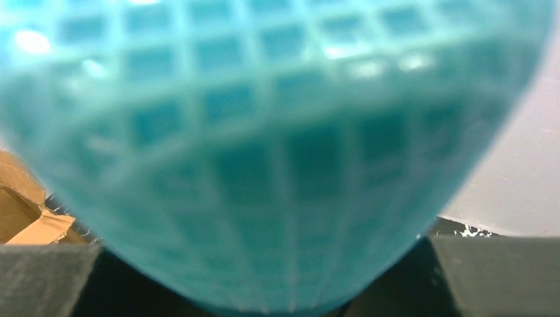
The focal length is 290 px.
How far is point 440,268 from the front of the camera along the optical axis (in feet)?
0.105

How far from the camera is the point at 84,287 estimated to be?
3.1 cm

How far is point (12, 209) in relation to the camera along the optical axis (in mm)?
481

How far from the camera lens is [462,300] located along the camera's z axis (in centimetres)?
3.0

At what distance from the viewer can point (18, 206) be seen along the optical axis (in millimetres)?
481
